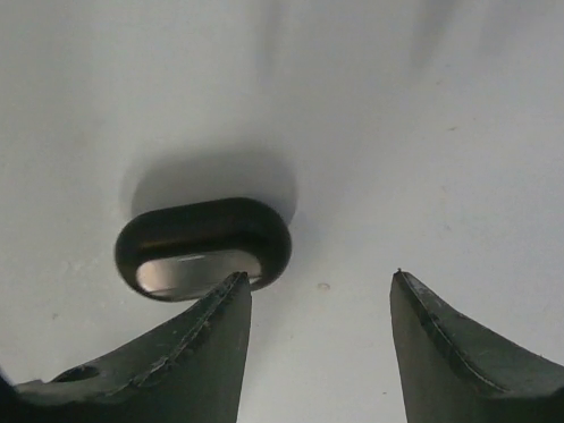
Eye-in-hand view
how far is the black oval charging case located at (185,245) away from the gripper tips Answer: About 55 mm
